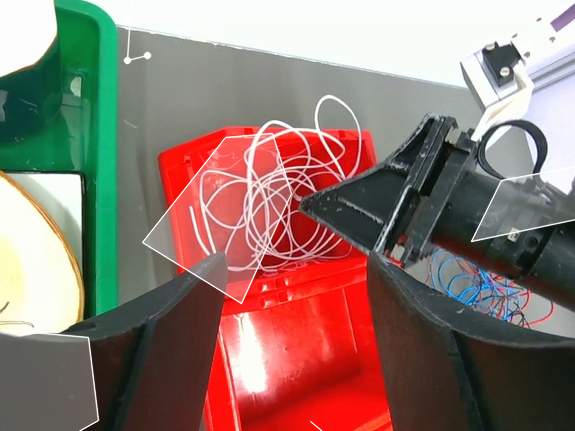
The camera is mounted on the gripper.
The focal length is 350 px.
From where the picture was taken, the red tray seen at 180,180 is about 26.7 cm away.
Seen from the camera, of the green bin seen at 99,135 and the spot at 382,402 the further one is the spot at 382,402.
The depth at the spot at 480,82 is 21.8 cm.
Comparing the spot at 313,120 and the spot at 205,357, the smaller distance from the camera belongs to the spot at 205,357.
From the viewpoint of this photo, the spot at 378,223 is 23.7 cm away.
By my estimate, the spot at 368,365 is 35.0 cm from the camera.
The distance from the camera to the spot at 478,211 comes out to 20.4 cm.
